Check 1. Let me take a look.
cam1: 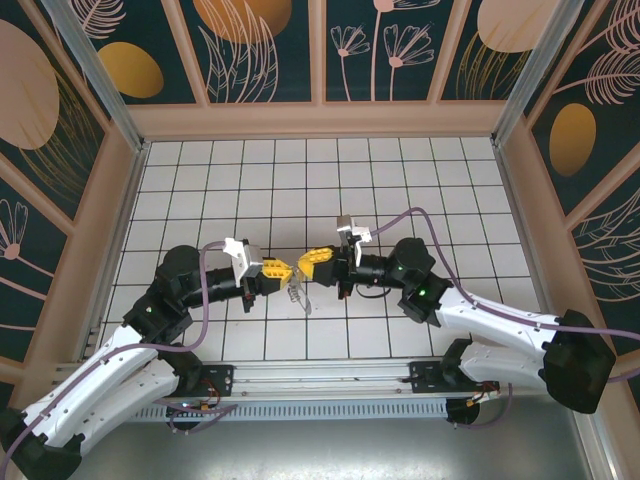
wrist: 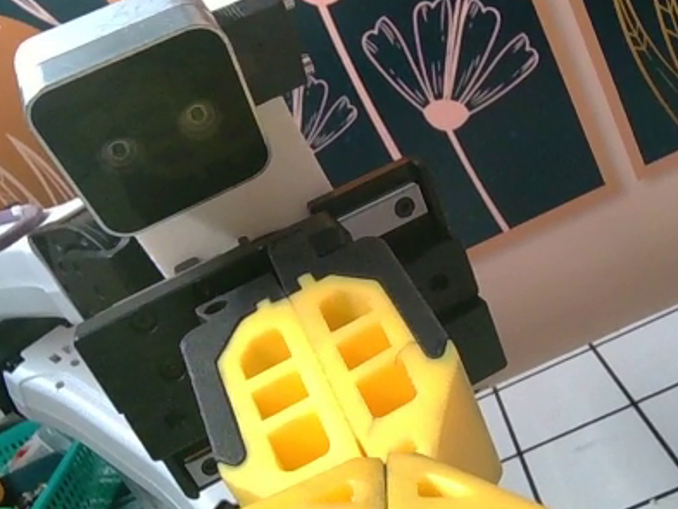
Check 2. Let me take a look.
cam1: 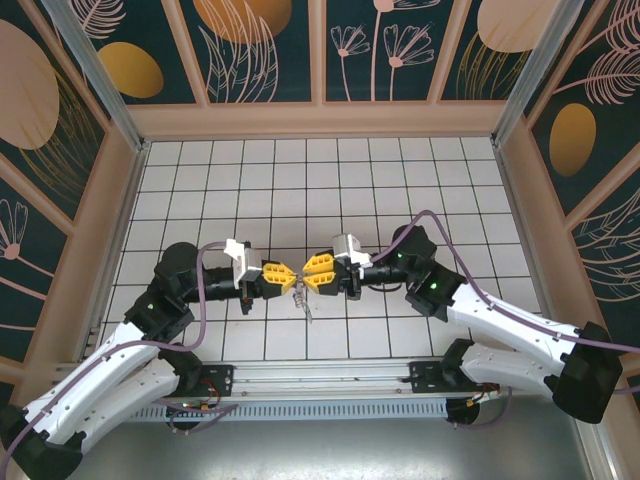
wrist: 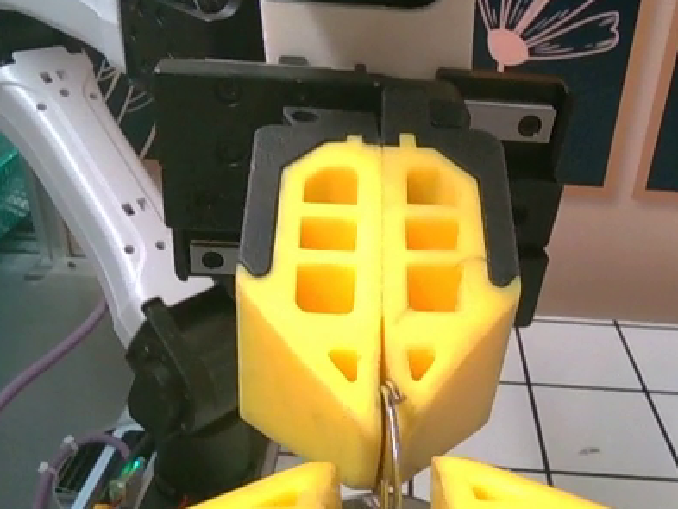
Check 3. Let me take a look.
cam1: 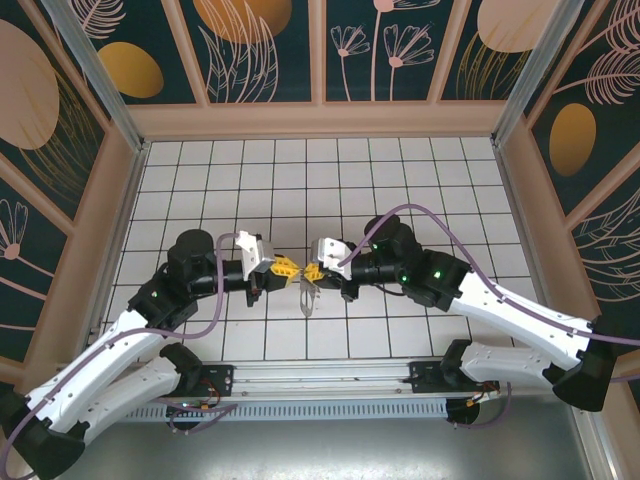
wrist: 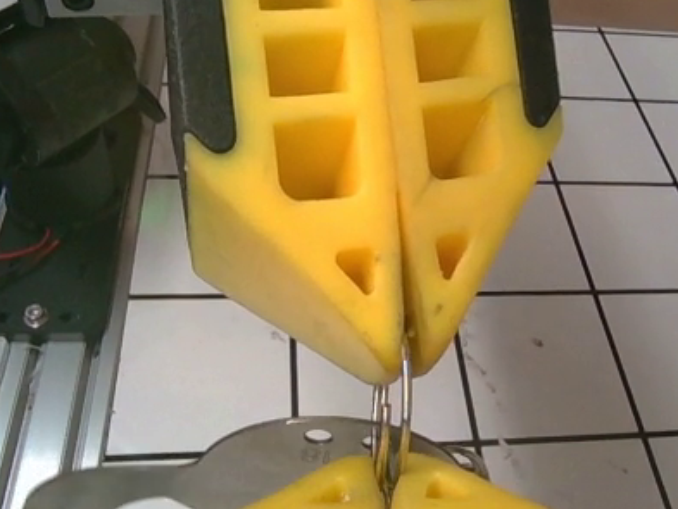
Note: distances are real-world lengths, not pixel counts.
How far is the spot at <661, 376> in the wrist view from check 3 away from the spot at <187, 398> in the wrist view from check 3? approx. 28.4cm
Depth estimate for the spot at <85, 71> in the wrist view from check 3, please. approx. 34.9cm
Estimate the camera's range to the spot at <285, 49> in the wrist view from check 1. approx. 15.0cm
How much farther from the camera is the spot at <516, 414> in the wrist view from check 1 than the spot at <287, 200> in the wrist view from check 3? 51.7cm
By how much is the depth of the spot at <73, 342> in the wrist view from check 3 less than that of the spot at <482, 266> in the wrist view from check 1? 29.8cm
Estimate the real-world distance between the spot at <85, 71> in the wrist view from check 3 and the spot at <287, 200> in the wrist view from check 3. approx. 30.5cm
